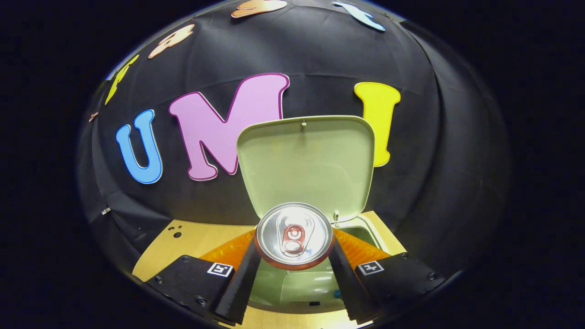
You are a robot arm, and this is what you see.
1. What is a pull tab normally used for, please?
It is normally used to open a sealed can.
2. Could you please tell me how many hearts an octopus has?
An octopus has three hearts.
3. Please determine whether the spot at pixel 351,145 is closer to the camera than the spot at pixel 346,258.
no
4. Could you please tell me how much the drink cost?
Sorry, I can't tell from the photo.
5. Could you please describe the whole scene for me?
A gripper is holding a drink can with a pull tab above a light wooden surface, in front of a pale green container with its lid raised. Behind it is a black fabric backdrop decorated with colourful letters, including a blue U and a large purple M. The view is rounded, with dark edges.
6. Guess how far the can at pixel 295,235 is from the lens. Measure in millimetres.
It's about 92 mm away.
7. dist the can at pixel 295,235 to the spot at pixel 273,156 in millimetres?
Around 134 mm, point to point.
